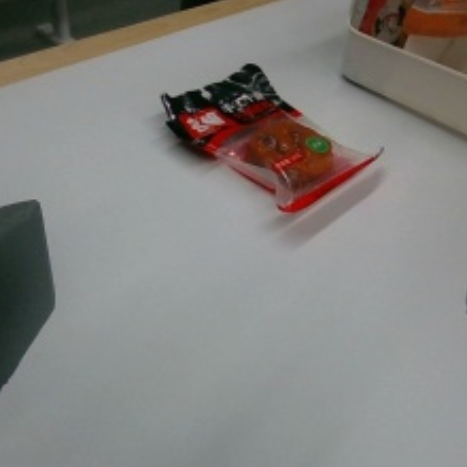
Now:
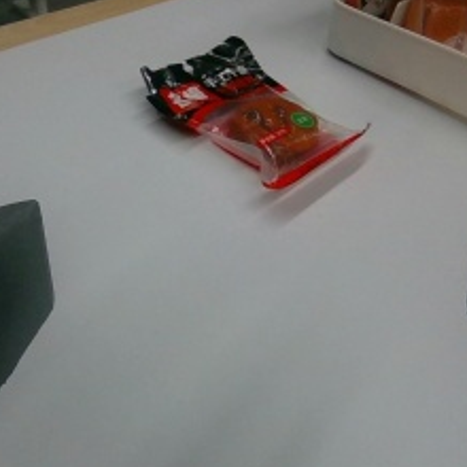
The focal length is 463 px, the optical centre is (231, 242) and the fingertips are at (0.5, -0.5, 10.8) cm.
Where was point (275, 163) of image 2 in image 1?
[290, 186]
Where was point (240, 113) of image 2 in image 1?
[256, 138]
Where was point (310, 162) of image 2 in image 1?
[325, 185]
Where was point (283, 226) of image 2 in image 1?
[298, 247]
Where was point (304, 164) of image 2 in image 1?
[319, 187]
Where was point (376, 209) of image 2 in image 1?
[390, 231]
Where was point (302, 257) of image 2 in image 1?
[316, 279]
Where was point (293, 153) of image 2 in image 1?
[308, 177]
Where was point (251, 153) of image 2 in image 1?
[266, 177]
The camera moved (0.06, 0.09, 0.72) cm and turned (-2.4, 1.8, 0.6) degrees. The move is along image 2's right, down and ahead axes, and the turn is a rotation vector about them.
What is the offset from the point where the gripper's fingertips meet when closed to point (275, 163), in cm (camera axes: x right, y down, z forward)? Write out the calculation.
In image 1: (290, 186)
Lens distortion: small
Corrected for the turn = (290, 186) rotated by (2.4, -1.8, -0.6) degrees = (275, 166)
Parallax in y = 166 − 163 = 3 px, too small to triangulate
Depth ≈ 29.5 cm
Right of the camera = (x − centre x) × depth / focal length = (275 − 231) × 29.5 / 463 = 2.8 cm
Down from the camera = (y − centre y) × depth / focal length = (163 − 242) × 29.5 / 463 = -5.0 cm
From the fingertips = (right, down, depth) − fingertips = (2.8, -5.0, 29.5) − (0.5, -0.5, 10.8) = (2.3, -4.5, 18.7) cm
Is that point where the fingertips would close? no
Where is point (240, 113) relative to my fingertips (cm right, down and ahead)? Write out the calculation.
In image 1: (256, 138)
Lens distortion: small
Corrected for the turn = (256, 138) rotated by (2.4, -1.8, -0.6) degrees = (240, 117)
Parallax in y = 117 − 113 = 4 px, too small to triangulate
Depth ≈ 32.2 cm
Right of the camera = (x − centre x) × depth / focal length = (240 − 231) × 32.2 / 463 = 0.6 cm
Down from the camera = (y − centre y) × depth / focal length = (113 − 242) × 32.2 / 463 = -9.0 cm
From the fingertips = (right, down, depth) − fingertips = (0.6, -9.0, 32.2) − (0.5, -0.5, 10.8) = (0.1, -8.5, 21.4) cm
Is that point where the fingertips would close? no
